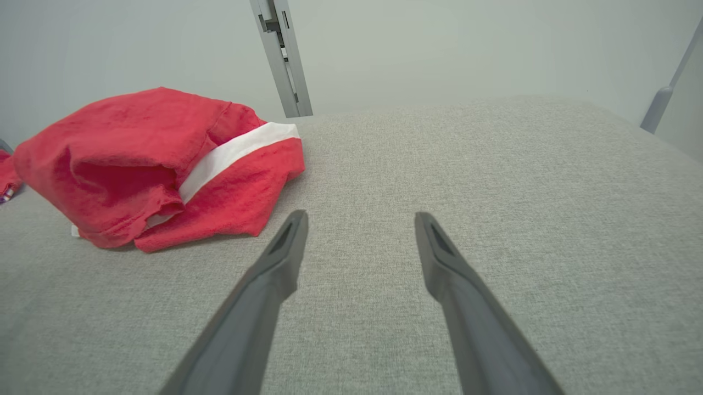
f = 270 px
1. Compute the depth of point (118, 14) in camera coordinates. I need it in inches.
Point (118, 14) has a depth from the camera of 24.1 in.
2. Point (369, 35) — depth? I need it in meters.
From the viewpoint of this photo, point (369, 35) is 0.622 m away.
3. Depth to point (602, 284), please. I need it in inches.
Seen from the camera, point (602, 284) lies at a depth of 6.4 in.
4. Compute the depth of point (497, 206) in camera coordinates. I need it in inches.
The range from the camera to point (497, 206) is 8.7 in.
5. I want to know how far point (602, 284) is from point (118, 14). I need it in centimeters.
The distance of point (602, 284) from point (118, 14) is about 96.6 cm.
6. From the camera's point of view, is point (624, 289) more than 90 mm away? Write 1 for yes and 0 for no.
1
